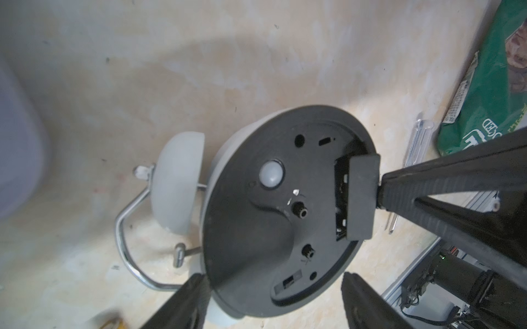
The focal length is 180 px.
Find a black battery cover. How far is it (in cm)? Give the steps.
Position in the image: (360, 196)
Endpoints: (360, 240), (364, 154)
Size in pixels = √((364 - 360)² + (240 - 154)²) = 86 px
Actual size ≈ 4.8 cm
Distance = focal length · actual size / size in pixels = 180 · 4.8 / 86 = 10.0 cm
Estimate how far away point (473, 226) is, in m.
0.090
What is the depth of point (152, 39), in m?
0.091
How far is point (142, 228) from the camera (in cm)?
11.1
